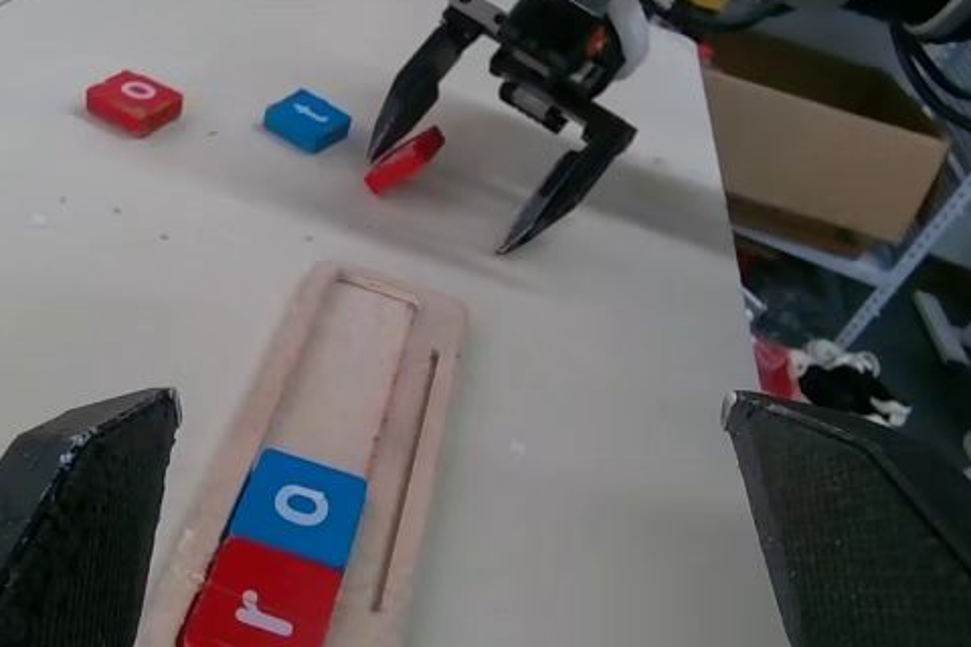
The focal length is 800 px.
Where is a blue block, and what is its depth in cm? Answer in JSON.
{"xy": [302, 508], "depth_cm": 20.8}
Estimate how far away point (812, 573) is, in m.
0.081
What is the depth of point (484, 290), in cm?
31.4
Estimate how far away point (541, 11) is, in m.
0.328
